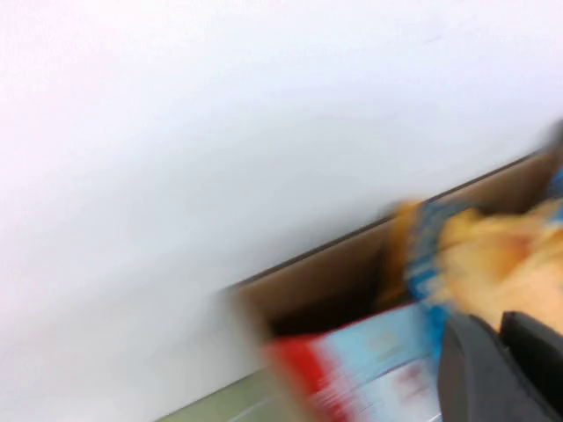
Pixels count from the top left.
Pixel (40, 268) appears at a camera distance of 31.8 cm.
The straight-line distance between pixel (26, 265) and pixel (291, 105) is 18.1 cm.
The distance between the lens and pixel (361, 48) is 31.6 cm.
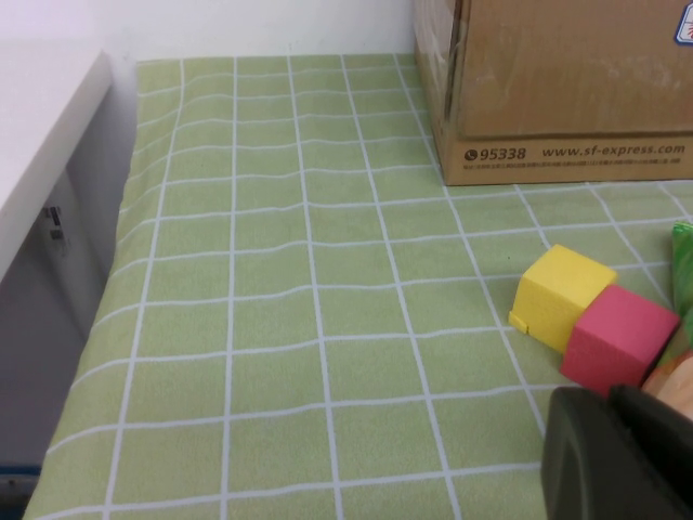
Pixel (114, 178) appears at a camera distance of 71.5 cm.
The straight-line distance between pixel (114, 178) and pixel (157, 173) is 25.3 cm.
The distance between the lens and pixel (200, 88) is 58.6 cm.
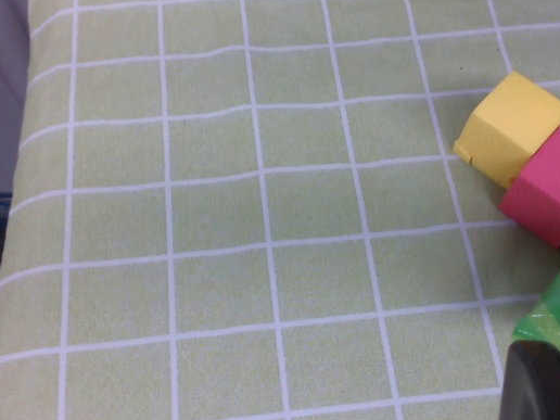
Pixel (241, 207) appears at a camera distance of 33.9 cm.
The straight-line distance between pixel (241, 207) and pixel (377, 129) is 8.8 cm.
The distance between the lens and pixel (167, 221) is 33.7 cm.
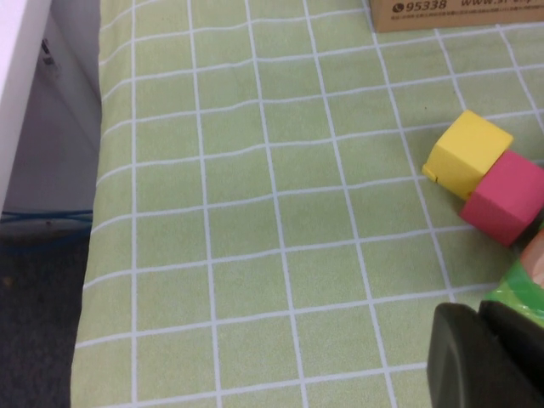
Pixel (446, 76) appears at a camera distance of 40.2 cm.
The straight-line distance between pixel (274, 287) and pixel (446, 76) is 21.7 cm.
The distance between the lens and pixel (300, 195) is 35.9 cm.
